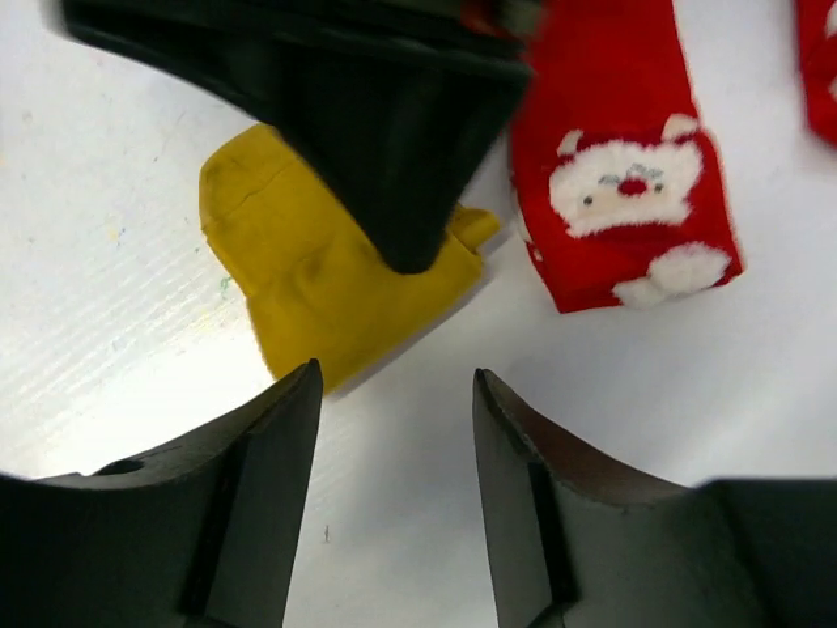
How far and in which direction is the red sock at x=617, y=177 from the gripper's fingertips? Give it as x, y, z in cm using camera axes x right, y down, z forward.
(8.7, -7.4, 5.6)
